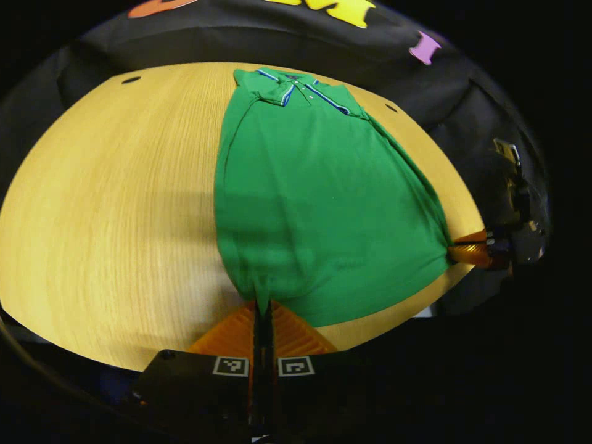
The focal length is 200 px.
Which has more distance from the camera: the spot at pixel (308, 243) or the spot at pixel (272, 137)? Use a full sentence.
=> Of the spot at pixel (272, 137) and the spot at pixel (308, 243), the camera is farther from the spot at pixel (272, 137).
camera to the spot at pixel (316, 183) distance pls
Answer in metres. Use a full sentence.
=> The spot at pixel (316, 183) appears at a camera distance of 0.201 metres.
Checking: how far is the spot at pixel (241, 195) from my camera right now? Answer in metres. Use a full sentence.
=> From the viewpoint of this photo, the spot at pixel (241, 195) is 0.166 metres away.
